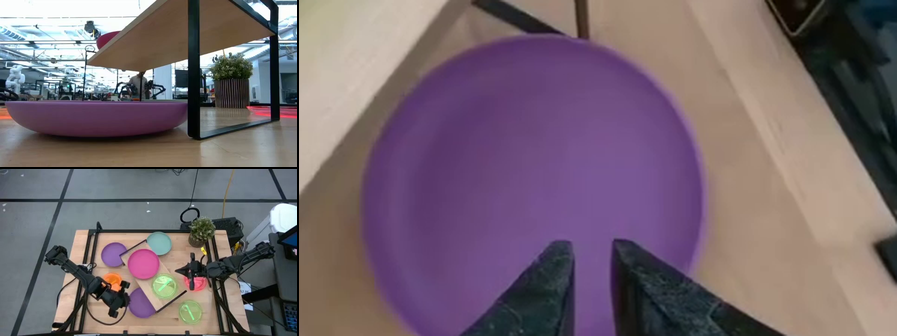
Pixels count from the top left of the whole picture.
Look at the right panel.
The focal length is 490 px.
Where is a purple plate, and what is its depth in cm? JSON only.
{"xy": [529, 175], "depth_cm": 29.3}
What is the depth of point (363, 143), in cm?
16.9
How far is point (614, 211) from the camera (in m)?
0.283
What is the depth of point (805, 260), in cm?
26.8
